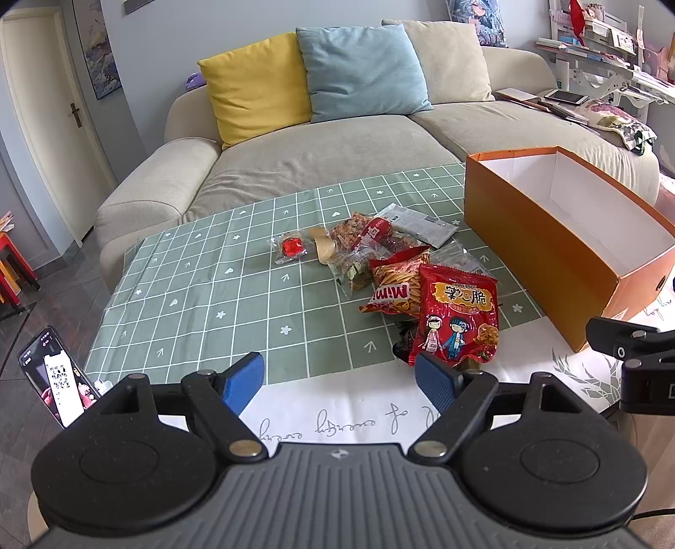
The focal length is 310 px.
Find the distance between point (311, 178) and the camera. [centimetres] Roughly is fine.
approx. 71 centimetres

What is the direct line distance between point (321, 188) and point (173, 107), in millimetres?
approx. 1009 millimetres

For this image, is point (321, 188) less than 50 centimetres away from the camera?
nope

